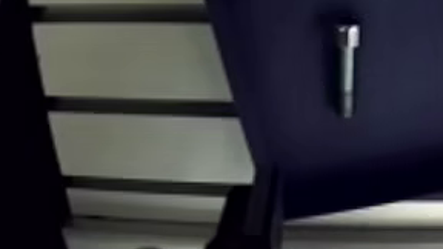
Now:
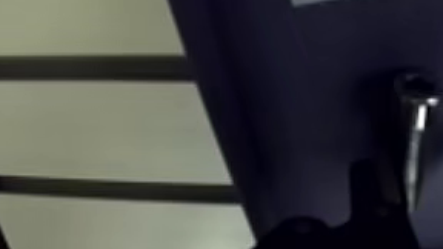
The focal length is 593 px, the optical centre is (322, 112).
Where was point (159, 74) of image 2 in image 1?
[183, 18]
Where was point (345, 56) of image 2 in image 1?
[302, 3]
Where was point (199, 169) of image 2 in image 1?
[207, 89]
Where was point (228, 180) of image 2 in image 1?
[225, 97]
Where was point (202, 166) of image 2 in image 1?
[209, 87]
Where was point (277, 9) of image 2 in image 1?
out of view
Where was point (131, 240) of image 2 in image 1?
[152, 149]
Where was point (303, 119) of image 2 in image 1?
[276, 47]
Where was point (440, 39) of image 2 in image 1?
out of view
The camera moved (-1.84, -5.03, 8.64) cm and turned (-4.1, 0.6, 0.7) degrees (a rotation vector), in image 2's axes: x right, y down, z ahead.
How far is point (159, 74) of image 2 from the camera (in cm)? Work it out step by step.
In image 1: (183, 18)
Lens distortion: too large to triangulate
Depth by eye ≈ 18.0 cm
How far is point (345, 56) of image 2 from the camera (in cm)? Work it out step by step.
In image 1: (302, 3)
Lens distortion: small
Corrected for the turn = (302, 3) rotated by (4.1, -0.6, -0.7) degrees = (294, -41)
Disparity in y = -41 − 56 = -97 px
Pixels from centre = -41 − 112 = -153 px
Depth = (focal length × move down − pixels from centre × move ahead) ÷ disparity = (593 × (-5.03) − (-153) × 8.64) ÷ (-97) = (-2982.79 − (-1321.92)) ÷ (-97) = -1660.87 ÷ (-97) = 17.1 cm
